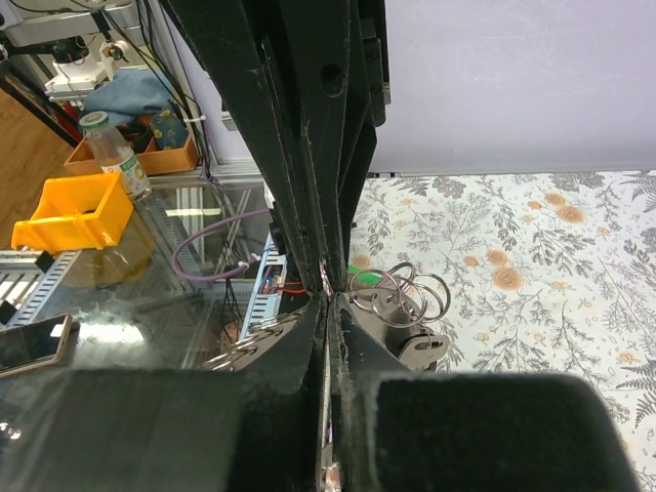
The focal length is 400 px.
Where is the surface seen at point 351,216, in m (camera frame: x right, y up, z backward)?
(0.009, 0.015, -0.177)

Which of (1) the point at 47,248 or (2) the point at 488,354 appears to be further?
(1) the point at 47,248

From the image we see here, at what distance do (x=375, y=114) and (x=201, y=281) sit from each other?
1.656ft

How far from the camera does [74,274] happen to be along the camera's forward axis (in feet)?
2.18

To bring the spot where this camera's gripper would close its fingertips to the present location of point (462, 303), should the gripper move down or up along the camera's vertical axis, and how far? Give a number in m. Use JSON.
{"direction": "down", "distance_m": 0.054}

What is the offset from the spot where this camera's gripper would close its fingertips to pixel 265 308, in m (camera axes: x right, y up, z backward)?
(-0.093, -0.064, -0.425)

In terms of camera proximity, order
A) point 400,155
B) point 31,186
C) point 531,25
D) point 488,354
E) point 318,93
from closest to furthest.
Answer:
point 318,93 < point 488,354 < point 531,25 < point 400,155 < point 31,186

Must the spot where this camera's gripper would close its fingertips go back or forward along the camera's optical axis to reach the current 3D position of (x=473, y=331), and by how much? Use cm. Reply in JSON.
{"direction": "forward", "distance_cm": 36.4}

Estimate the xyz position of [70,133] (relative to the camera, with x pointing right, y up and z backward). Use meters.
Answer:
(-0.966, 0.432, -1.467)

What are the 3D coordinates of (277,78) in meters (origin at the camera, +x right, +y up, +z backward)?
(-0.016, 0.052, -0.120)

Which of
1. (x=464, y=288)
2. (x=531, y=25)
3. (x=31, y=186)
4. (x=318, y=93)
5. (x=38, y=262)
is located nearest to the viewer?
(x=318, y=93)

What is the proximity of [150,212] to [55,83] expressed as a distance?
0.74 m

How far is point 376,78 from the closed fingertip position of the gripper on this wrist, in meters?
0.09

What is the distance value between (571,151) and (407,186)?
32.7 centimetres

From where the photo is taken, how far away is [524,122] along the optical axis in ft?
2.37

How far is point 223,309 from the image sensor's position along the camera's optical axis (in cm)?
58.3

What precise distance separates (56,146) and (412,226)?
7.236 feet

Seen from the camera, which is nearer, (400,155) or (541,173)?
(541,173)

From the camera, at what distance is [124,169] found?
726 mm

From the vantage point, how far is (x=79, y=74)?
1.15 metres

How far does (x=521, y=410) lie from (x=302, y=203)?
120 millimetres

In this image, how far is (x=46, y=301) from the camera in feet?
2.06

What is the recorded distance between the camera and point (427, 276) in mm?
579

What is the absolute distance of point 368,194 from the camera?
726 mm

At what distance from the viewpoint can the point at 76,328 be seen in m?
0.58

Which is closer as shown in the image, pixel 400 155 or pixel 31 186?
pixel 400 155

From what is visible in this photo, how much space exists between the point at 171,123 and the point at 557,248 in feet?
2.53
